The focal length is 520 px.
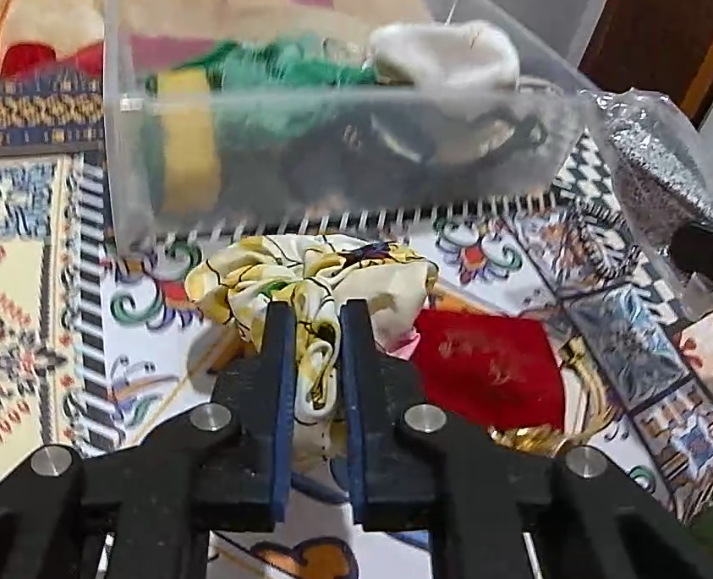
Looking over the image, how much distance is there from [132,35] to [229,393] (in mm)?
267

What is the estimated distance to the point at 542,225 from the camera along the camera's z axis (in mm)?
288

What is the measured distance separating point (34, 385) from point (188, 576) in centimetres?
13.7

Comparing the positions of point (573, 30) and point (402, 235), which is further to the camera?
point (573, 30)

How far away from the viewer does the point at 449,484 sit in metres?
0.071

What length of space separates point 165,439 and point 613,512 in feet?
0.226

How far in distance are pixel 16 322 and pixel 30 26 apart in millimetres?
553

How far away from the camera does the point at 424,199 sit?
10.38 inches

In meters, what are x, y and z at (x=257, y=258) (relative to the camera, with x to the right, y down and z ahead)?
(-0.029, -0.009, 0.153)

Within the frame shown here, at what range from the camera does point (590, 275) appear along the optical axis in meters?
0.272

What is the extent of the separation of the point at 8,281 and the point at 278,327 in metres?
0.141

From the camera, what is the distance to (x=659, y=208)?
0.169m

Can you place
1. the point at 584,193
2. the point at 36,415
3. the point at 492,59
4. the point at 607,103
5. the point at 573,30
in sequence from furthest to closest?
the point at 573,30 > the point at 584,193 > the point at 492,59 > the point at 607,103 > the point at 36,415

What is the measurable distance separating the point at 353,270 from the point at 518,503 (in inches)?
3.46

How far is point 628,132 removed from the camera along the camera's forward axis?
6.72 inches

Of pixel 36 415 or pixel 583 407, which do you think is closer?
pixel 36 415

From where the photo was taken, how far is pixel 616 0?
1.891 meters

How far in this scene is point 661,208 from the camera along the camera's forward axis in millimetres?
169

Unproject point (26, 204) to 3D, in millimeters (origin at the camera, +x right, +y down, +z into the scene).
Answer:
(-152, -33, 203)

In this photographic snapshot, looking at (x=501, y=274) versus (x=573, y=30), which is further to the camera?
(x=573, y=30)

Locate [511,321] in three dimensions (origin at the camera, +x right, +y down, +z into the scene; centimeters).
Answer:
(6.8, 1.6, 22.5)

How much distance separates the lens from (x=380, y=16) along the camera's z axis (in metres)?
0.325

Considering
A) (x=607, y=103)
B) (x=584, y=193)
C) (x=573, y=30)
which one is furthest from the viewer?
(x=573, y=30)
